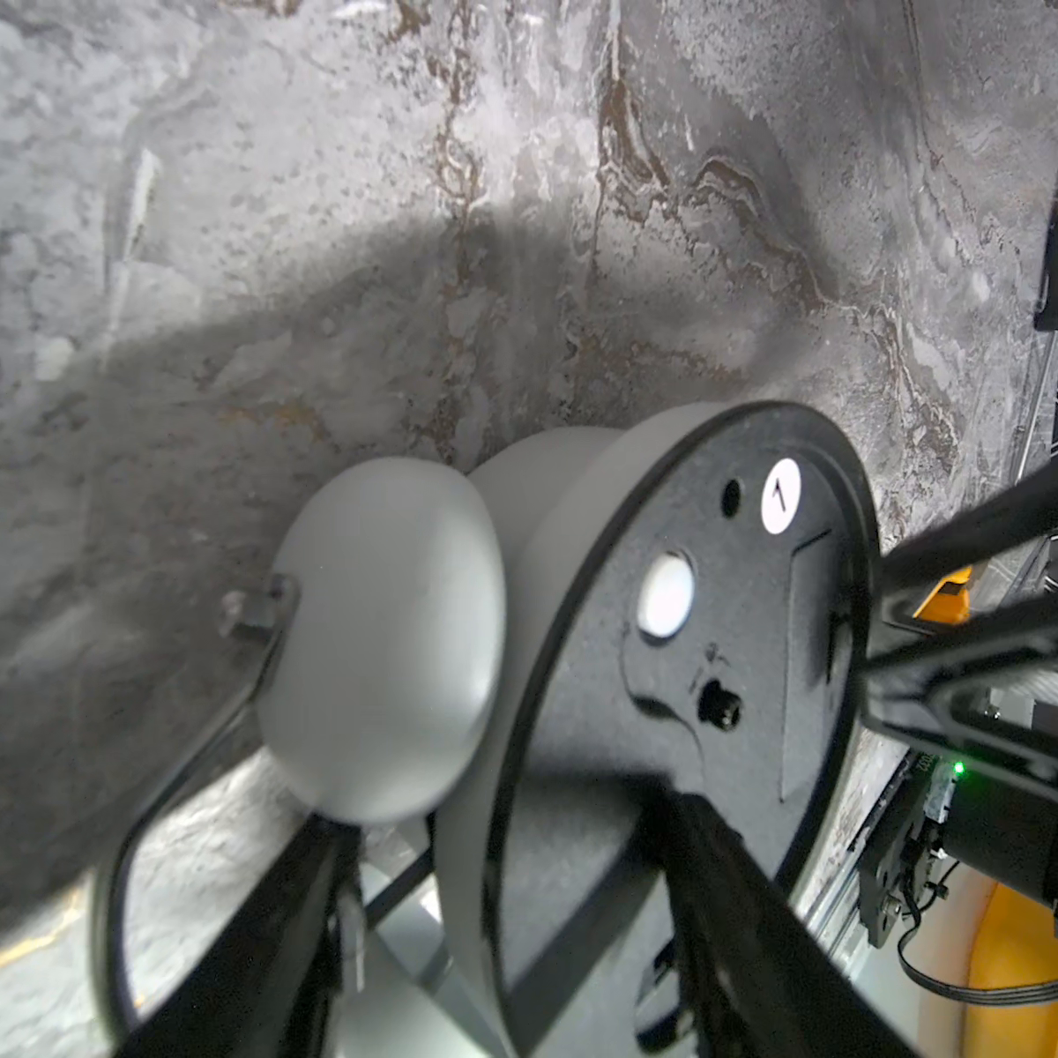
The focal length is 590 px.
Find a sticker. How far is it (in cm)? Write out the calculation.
Location: (781, 496)
Edges: (773, 533), (788, 459)
Size in the image = √((788 - 773)² + (533 - 459)²) = 76 px
Physical size ≈ 1.2 cm
Depth = focal length × physical size / size in the image = 590 × 1.2 / 76 = 9.3 cm
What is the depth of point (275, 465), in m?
0.10
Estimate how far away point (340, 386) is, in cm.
10.2
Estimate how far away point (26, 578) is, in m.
0.08
